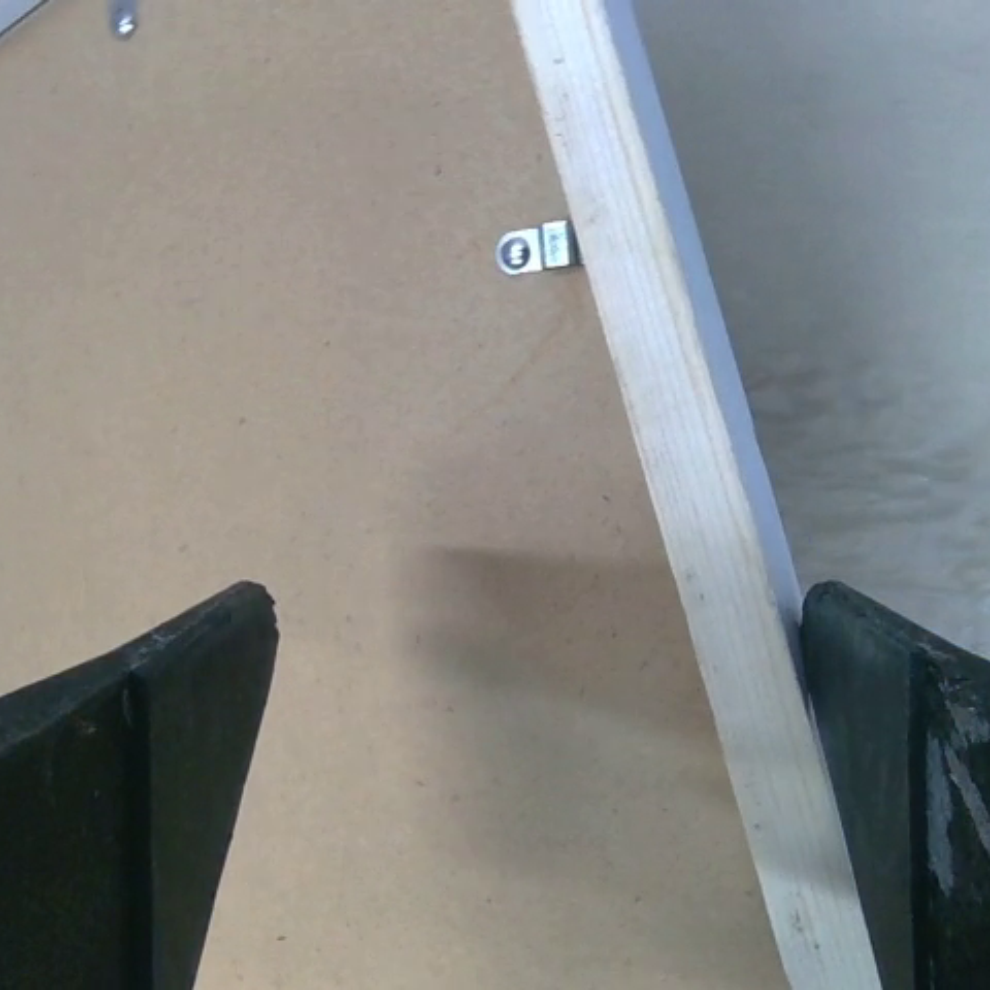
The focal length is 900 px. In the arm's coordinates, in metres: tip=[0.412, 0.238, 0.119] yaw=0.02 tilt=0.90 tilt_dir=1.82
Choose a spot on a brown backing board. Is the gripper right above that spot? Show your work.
Brown backing board: pixel (118, 355)
Spot straight below the gripper: (562, 589)
Gap right in the image ≈ -0.114 m
Gap up in the image ≈ 0.050 m
Image right, in the arm's axes = (cos(yaw), sin(yaw)) = (cos(0.02), sin(0.02)) = (1.000, 0.020)
Image up, in the arm's axes = (-sin(yaw), cos(yaw)) = (-0.020, 1.000)
Move = gap right · image right + gap up · image up = -0.114 · (1.000, 0.020) + 0.050 · (-0.020, 1.000) = (-0.115, 0.048) m
New position = tip + move = (0.412, 0.238) + (-0.115, 0.048) = (0.297, 0.286) m
Distance to move = √((-0.115)² + 0.048²) = 0.125 m
Lined up (within 0.02 m)? 0.125 ≥ 0.02, so no
